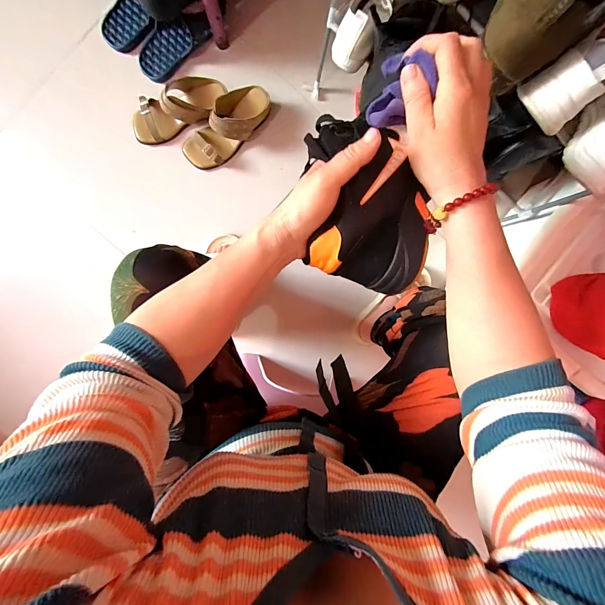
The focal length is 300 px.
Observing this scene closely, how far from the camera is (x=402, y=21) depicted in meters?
0.46

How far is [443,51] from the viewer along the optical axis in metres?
0.25

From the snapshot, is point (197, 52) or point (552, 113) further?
point (197, 52)

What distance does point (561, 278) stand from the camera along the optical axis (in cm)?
56.1

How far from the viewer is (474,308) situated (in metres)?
0.29

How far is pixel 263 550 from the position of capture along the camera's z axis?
197 millimetres

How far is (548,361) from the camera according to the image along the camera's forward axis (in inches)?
10.61

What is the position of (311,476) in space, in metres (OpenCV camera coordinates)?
(0.008, 0.155, 0.270)

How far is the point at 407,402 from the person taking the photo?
382 millimetres

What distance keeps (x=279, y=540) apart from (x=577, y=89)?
1.951 feet

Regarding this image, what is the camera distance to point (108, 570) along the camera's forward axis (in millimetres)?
135

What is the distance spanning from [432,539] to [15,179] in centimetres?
201.8

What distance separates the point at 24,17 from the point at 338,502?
1217 mm

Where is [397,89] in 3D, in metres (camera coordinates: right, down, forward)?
(0.088, -0.196, 0.278)

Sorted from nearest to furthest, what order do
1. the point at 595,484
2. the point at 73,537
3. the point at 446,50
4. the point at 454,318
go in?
the point at 73,537, the point at 595,484, the point at 446,50, the point at 454,318

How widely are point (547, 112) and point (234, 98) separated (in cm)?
58.6

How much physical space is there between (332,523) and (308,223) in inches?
9.56

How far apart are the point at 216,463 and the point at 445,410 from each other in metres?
0.26

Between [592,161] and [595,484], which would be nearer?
[595,484]

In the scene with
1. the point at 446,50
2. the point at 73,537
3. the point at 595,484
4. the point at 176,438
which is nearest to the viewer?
the point at 73,537

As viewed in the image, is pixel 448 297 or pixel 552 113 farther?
pixel 552 113

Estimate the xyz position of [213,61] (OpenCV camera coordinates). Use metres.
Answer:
(-0.214, -0.578, 0.726)

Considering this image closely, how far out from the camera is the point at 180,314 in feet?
0.86
